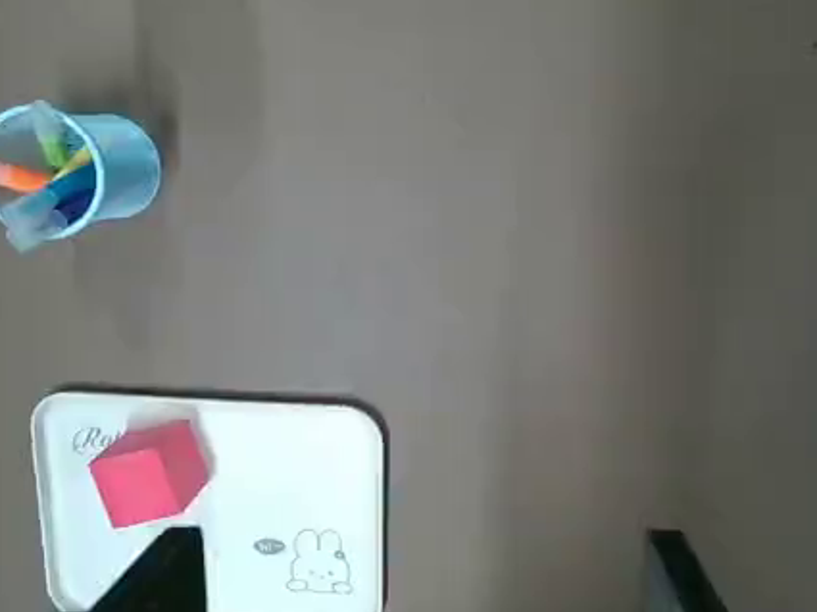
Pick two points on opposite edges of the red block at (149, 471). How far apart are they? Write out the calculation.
Real span ≈ 7.8 cm
Opposite edges: (137, 430), (163, 517)
Span in pixels = √((163 - 137)² + (517 - 430)²) = 91 px
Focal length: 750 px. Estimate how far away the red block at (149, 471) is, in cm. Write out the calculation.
Distance from the camera = focal length × real span / span in pixels = 750 × 7.8 / 91 = 64.3 cm
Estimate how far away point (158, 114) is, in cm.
59.3
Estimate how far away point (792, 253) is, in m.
0.595
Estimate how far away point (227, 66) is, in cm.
58.3
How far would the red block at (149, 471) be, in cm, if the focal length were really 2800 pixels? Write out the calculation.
Distance from the camera = focal length × real span / span in pixels = 2800 × 7.8 / 91 = 240.0 cm
